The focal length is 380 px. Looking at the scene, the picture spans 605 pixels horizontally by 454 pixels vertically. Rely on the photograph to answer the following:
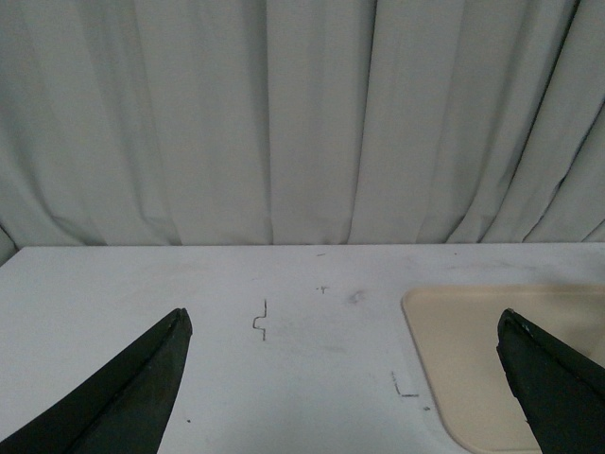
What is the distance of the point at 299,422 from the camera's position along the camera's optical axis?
34.3 centimetres

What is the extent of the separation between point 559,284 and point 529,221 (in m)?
0.107

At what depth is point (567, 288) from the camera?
19.91 inches

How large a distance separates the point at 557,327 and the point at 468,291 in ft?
0.345

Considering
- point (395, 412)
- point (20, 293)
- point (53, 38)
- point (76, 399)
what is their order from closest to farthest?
point (76, 399) < point (395, 412) < point (53, 38) < point (20, 293)

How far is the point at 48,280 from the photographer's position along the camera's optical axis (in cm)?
52.6

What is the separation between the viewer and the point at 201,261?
567 millimetres

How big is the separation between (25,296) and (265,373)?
350 millimetres

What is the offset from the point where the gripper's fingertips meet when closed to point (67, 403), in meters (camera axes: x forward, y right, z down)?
(-0.036, -0.050, 0.009)

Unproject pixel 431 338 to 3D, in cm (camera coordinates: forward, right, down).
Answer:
(43.1, 14.8, 12.1)

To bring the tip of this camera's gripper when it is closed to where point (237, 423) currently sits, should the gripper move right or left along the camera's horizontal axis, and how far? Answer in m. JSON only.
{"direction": "left", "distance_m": 0.067}

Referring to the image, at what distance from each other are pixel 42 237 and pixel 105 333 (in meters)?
0.255

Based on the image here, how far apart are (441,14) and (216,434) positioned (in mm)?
474

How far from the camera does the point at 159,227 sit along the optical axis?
1.882ft

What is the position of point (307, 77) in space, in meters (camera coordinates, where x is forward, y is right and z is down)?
(0.432, 0.006, -0.179)

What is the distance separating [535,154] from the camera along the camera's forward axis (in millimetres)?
500

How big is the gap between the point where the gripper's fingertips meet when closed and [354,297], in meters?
0.403

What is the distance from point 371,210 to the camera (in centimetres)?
55.2

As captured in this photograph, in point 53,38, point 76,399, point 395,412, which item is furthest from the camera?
point 53,38

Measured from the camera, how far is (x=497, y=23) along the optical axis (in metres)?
0.419

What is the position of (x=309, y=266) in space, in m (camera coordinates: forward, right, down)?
(0.557, 0.011, 0.050)

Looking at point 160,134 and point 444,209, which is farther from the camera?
point 444,209

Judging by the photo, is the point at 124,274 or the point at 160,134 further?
the point at 124,274

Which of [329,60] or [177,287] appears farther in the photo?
[177,287]

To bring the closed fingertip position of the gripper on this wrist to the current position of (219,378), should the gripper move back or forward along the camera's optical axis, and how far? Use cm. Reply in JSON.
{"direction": "forward", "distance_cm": 28.1}

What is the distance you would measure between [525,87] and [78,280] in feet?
2.079

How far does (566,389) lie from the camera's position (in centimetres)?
7.7
